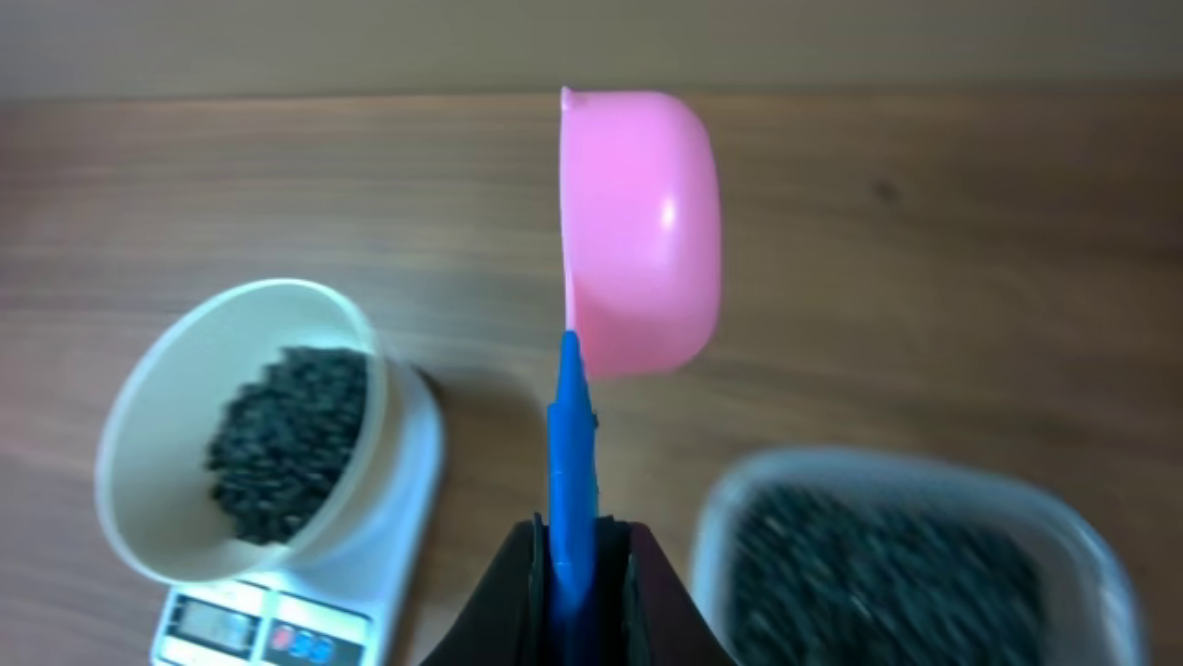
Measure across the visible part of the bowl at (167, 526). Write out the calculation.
Real span ≈ 16.5 cm
Edges: (176, 583), (316, 283)
Apparent span = √((316 - 176)² + (583 - 283)²) = 331 px
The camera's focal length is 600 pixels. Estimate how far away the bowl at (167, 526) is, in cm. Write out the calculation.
Depth = focal length · real span / apparent span = 600 · 16.5 / 331 = 29.9 cm
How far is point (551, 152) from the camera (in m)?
0.47
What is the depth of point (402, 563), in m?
0.35
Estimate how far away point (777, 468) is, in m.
0.27
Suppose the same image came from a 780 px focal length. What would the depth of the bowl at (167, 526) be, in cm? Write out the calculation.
Depth = focal length · real span / apparent span = 780 · 16.5 / 331 = 38.9 cm
